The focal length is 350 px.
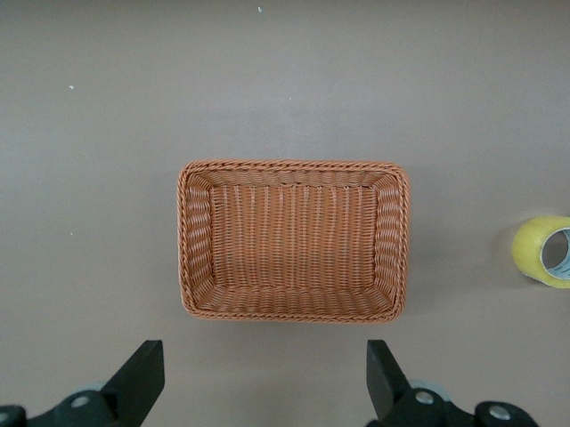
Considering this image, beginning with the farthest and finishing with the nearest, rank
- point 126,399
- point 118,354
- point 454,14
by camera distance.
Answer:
1. point 118,354
2. point 454,14
3. point 126,399

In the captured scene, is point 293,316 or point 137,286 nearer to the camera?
point 293,316

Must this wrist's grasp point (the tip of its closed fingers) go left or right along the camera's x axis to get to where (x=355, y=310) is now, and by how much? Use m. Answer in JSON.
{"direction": "right", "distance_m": 0.117}

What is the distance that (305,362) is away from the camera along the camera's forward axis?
59.9cm

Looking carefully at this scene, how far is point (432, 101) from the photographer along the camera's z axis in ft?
1.793

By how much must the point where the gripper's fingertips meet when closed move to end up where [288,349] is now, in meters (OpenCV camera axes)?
(0.011, 0.167, 0.433)

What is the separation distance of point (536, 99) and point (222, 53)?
1.654 feet

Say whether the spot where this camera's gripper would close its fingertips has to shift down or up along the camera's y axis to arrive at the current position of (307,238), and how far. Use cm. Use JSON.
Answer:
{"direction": "up", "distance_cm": 2.7}

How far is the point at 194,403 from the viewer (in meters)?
0.614

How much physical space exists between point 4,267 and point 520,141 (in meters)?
0.895

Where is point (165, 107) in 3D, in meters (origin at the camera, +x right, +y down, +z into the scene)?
(-0.199, -0.180, 0.559)

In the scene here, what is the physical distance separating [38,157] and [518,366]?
0.892m

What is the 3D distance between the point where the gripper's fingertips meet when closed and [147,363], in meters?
0.054

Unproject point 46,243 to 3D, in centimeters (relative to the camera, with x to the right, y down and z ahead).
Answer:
(-41.6, 4.5, 59.0)

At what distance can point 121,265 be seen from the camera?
1.937ft

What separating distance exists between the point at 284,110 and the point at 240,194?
15.3 centimetres

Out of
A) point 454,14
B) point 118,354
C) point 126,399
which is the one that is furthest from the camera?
point 118,354

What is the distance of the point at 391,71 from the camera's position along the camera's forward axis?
54.3 centimetres

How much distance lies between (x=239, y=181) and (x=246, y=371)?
332mm

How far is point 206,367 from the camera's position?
60.6cm

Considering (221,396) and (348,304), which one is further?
(221,396)

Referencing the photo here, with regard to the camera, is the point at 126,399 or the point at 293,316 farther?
the point at 293,316

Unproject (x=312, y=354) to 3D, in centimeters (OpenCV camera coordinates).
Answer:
(4.2, 23.8, 59.7)

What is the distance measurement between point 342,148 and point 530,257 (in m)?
0.342

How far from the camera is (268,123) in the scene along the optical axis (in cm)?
55.7

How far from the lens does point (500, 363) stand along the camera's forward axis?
590 mm

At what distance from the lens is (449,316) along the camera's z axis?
58.4 centimetres
